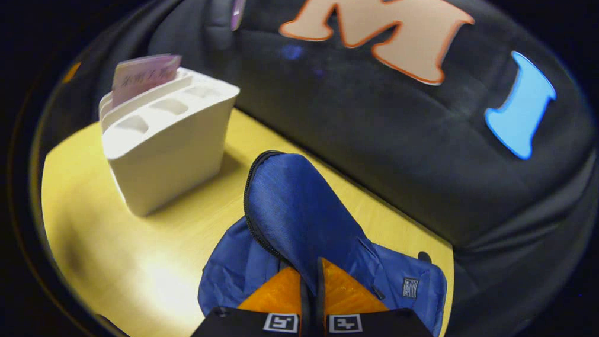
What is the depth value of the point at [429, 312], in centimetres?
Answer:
16.1 centimetres
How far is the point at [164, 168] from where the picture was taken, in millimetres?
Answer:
240 millimetres
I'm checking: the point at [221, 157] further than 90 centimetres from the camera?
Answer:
no
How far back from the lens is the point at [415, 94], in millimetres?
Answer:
297 millimetres
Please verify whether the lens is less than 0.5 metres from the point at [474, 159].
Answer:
yes
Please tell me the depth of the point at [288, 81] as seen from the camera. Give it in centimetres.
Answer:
44.1 centimetres
